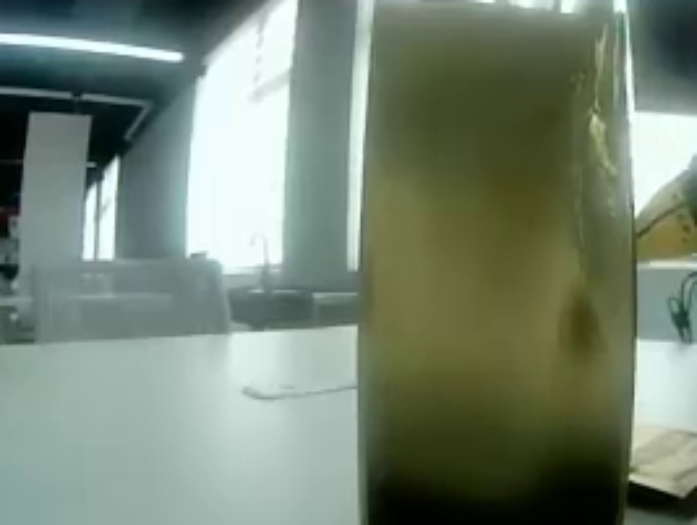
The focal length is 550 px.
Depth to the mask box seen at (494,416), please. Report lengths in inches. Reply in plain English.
Around 2.7 inches.
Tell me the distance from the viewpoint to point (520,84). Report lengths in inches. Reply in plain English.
Roughly 2.9 inches from the viewpoint.
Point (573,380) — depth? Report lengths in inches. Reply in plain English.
Approximately 2.6 inches.
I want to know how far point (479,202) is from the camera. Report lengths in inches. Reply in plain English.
Its depth is about 2.8 inches.
